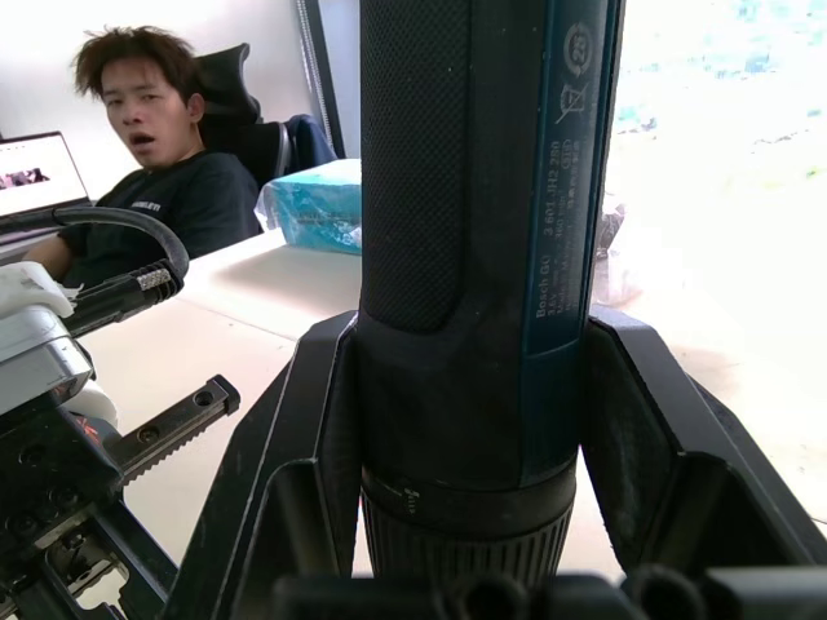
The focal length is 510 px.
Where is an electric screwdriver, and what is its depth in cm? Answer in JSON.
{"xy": [486, 93], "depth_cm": 5.9}
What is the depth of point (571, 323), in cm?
7.1
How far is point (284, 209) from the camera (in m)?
0.689
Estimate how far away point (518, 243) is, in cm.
6.4
